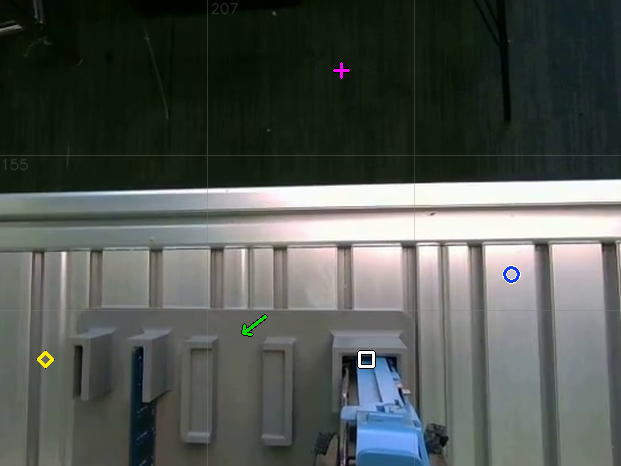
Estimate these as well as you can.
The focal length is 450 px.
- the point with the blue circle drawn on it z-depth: 26.7 centimetres
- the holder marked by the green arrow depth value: 26.3 centimetres
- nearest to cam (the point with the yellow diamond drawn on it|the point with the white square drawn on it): the point with the white square drawn on it
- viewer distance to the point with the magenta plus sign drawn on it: 104.8 centimetres
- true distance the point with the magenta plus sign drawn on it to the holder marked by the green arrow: 90.5 centimetres
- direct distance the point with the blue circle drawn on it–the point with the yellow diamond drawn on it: 29.0 centimetres
